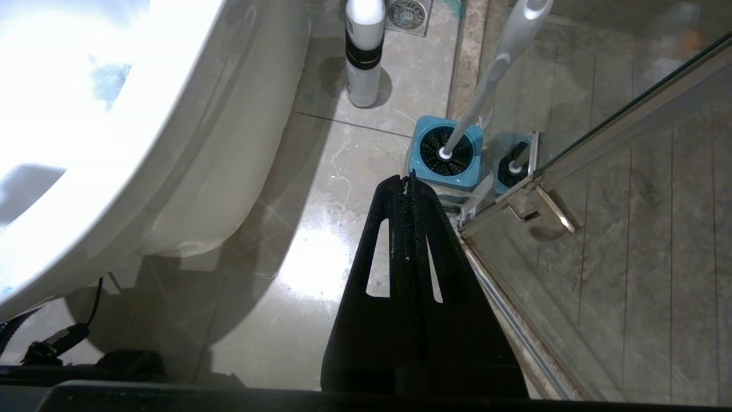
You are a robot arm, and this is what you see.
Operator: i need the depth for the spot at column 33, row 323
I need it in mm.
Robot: 607
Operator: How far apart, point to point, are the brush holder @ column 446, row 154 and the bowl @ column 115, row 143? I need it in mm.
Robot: 394
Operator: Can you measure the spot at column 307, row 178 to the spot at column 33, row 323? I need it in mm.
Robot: 511
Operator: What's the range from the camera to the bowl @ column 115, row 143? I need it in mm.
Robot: 269
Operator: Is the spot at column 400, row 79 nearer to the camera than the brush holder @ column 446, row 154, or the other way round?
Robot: brush holder @ column 446, row 154
